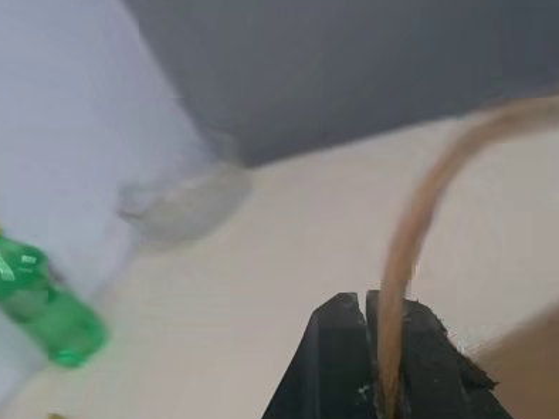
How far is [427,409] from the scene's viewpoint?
0.061 meters

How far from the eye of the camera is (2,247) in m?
0.523

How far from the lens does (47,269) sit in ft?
1.769

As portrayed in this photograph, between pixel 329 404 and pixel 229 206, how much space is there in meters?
0.596

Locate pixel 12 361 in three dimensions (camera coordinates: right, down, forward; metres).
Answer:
(-0.271, 0.155, 0.578)

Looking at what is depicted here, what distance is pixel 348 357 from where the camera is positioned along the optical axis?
0.232 feet

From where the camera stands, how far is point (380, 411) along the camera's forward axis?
6.3cm

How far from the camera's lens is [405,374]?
0.067m

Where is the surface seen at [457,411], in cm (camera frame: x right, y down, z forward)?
(2.0, 2.3, 6.1)

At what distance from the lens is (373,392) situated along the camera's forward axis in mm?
65

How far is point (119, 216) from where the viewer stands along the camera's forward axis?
2.383 ft

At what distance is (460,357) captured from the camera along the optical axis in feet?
0.230

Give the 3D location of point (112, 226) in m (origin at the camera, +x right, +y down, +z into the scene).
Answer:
(-0.205, 0.023, 0.715)
